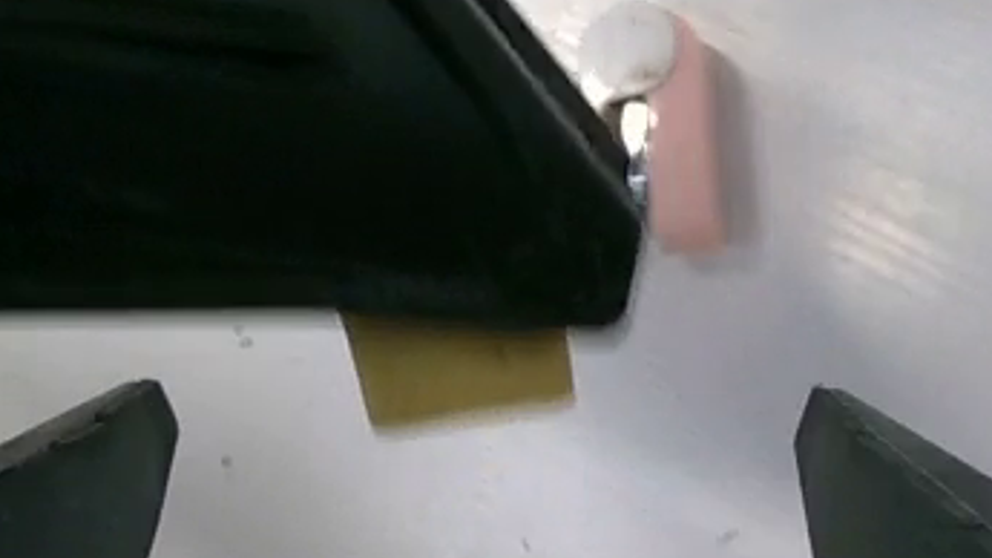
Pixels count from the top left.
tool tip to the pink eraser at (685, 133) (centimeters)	16.1
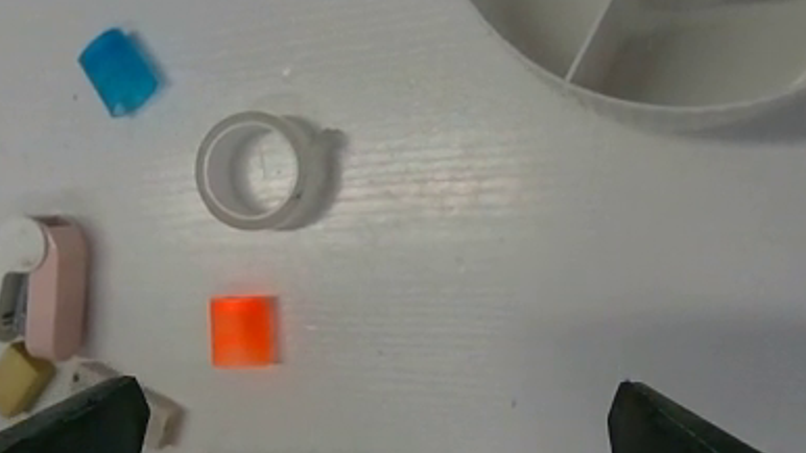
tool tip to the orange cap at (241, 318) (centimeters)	22.1
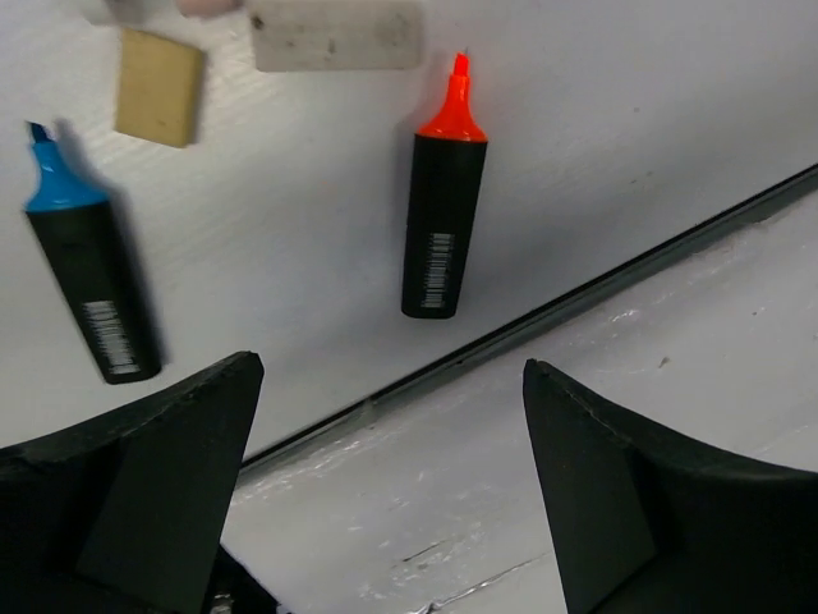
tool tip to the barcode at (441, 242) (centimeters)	6.6
